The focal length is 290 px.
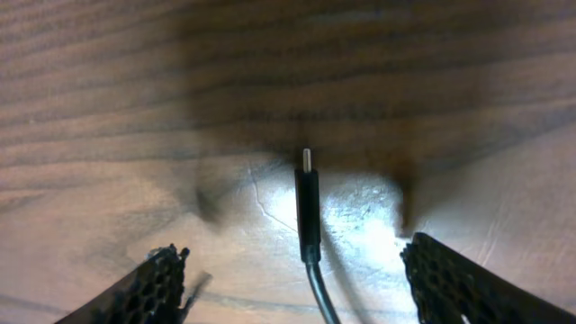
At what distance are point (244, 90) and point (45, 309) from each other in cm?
16.3

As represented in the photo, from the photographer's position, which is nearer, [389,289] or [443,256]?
[443,256]

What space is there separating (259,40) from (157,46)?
0.03 meters

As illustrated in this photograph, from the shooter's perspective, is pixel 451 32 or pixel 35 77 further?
pixel 35 77

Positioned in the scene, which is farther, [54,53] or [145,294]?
[54,53]

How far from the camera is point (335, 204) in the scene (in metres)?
0.10

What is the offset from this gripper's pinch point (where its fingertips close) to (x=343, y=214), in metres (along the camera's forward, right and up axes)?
(0.006, 0.020, 0.016)

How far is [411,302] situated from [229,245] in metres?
0.07

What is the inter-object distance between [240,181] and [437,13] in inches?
2.95

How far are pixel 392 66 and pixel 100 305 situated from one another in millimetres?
91

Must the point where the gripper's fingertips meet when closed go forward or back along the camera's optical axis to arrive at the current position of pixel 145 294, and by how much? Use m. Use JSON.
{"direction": "back", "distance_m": 0.023}

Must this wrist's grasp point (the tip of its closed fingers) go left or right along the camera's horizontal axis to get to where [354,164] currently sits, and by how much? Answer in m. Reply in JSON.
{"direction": "right", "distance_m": 0.022}

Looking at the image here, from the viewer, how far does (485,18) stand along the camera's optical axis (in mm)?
71

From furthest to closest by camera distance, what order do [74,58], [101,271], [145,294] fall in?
[101,271] → [74,58] → [145,294]

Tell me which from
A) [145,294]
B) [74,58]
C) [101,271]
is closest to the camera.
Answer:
[145,294]

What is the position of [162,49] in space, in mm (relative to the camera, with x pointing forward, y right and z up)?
(87, -37, 33)

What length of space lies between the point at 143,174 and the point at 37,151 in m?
0.04

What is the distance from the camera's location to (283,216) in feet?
0.34

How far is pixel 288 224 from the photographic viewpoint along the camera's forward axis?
10.6 centimetres

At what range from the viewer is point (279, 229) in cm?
10.7

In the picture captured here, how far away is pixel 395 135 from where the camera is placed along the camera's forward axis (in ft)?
0.28

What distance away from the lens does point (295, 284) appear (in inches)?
4.62

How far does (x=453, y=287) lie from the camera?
0.07 m

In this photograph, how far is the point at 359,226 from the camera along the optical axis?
10.1cm

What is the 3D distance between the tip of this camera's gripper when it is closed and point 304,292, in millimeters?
31

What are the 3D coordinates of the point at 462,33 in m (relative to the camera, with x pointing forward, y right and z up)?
(0.073, 0.045, 0.032)

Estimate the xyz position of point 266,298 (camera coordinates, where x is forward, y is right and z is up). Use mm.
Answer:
(123, -8, -58)
